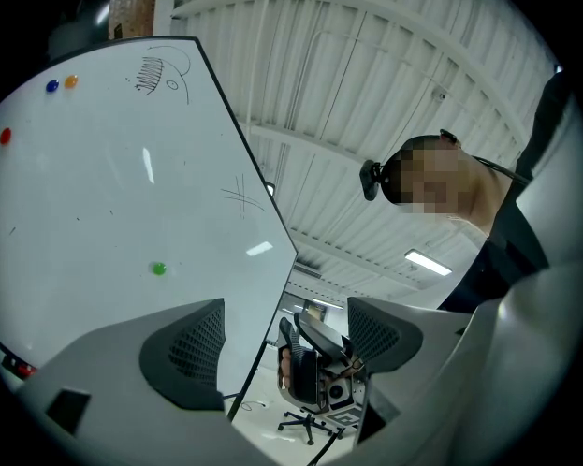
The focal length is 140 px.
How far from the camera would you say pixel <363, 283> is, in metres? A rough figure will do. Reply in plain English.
The depth of pixel <363, 283> is 3.34 metres.
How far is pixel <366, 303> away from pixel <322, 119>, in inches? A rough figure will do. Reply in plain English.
Between pixel <366, 303> and pixel <322, 119>, the distance is 66 inches.
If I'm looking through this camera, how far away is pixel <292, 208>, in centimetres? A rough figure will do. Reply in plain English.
The estimated depth of pixel <292, 208> from the camera is 235 centimetres.
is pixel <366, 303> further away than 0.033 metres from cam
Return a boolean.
True
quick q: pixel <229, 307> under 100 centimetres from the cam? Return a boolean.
True
